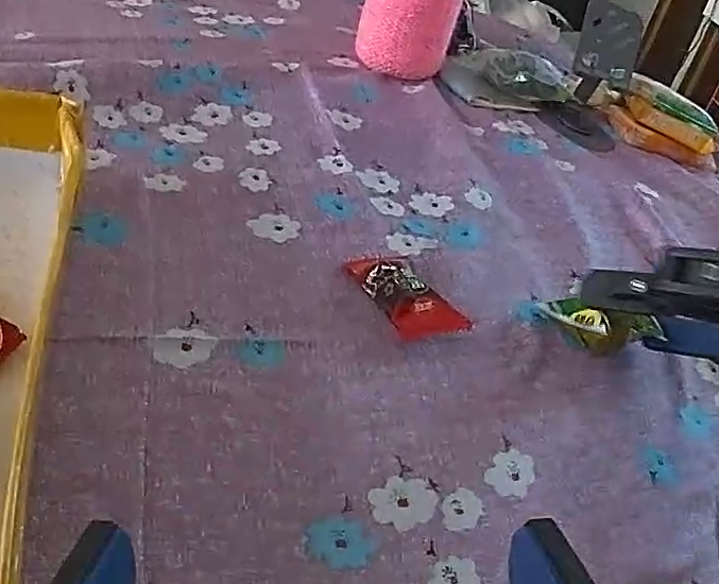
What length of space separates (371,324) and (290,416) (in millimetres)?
67

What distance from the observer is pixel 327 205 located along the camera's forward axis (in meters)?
0.349

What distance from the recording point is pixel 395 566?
20.4cm

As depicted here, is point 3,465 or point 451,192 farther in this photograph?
point 451,192

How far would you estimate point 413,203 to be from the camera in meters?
0.379

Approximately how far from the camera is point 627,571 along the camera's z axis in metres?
0.226

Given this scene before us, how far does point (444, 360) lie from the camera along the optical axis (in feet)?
0.937

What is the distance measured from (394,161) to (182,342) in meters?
0.205

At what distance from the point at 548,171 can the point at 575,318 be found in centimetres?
16.3

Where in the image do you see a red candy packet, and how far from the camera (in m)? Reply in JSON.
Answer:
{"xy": [407, 297], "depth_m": 0.308}

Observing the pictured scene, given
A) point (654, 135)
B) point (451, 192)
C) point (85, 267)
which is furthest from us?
point (654, 135)

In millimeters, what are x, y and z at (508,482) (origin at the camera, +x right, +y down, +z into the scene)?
(59, 73, 244)

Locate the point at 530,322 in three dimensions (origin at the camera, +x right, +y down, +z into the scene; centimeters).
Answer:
(8.7, 1.4, 32.5)

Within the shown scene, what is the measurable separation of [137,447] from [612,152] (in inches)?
19.06

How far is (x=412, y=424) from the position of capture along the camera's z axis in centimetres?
25.3

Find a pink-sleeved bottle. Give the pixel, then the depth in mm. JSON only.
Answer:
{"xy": [415, 1], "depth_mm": 478}

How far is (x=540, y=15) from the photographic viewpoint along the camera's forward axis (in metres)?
1.361

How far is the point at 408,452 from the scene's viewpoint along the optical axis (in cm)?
24.2

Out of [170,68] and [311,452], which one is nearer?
[311,452]
